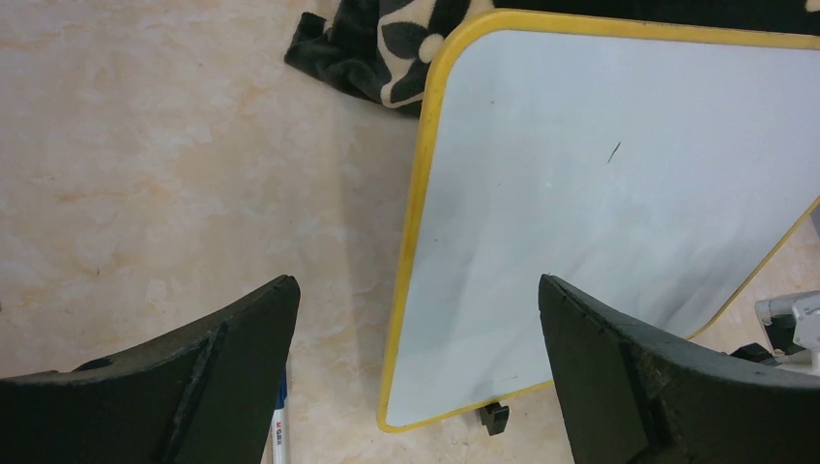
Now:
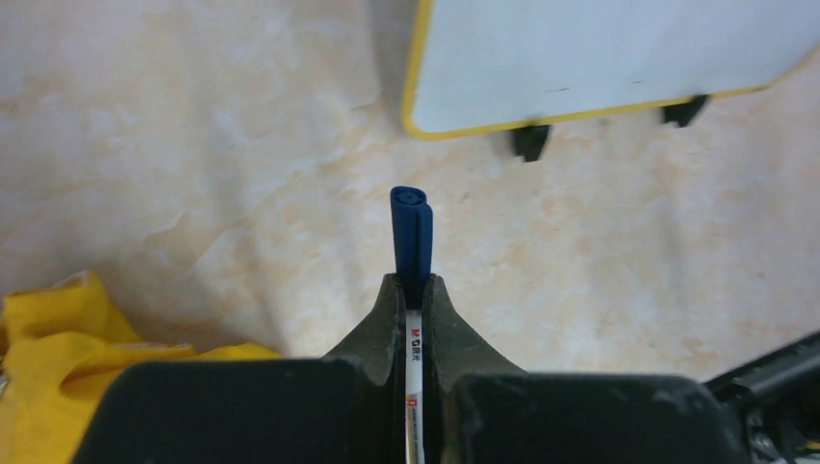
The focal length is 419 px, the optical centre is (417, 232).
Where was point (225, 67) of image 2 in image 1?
[261, 255]
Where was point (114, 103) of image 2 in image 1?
[170, 276]
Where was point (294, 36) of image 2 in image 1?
[317, 237]
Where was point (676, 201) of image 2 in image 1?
hidden
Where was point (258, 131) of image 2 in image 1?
hidden
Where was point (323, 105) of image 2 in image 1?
[330, 290]
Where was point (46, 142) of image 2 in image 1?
[110, 301]
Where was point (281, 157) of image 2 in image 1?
hidden
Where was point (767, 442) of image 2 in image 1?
on the gripper
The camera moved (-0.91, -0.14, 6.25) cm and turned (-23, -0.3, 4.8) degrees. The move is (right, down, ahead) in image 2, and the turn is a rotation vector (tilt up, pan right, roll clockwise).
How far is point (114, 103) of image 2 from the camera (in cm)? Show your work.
In image 1: (170, 276)
Lens distortion: small
With the camera's turn undone = (170, 276) rotated by (23, 0.3, -4.8) degrees = (163, 126)
Disparity in x = 163 - 114 = 49 px
Pixels from centre = 163 - 417 = -254 px
Depth = (focal length * move right - pixels from centre * move ahead) / disparity = (419 * (-0.91) - (-254) * 6.25) / 49 = (-381.29 - (-1587.5)) / 49 = 1206.21 / 49 = 24.6 cm
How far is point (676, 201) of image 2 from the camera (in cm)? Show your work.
In image 1: hidden, so can't triangulate
Depth ≈ 37.3 cm
